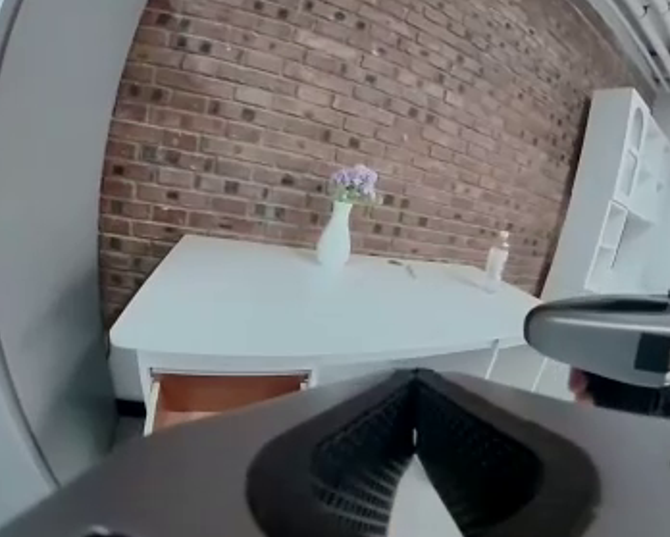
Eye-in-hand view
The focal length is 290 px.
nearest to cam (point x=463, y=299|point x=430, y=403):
Point x=430, y=403
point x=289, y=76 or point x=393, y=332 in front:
Point x=393, y=332
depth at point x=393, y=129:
98.3 cm
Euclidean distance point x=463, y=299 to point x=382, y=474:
84.0 cm
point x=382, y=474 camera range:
9.2 cm
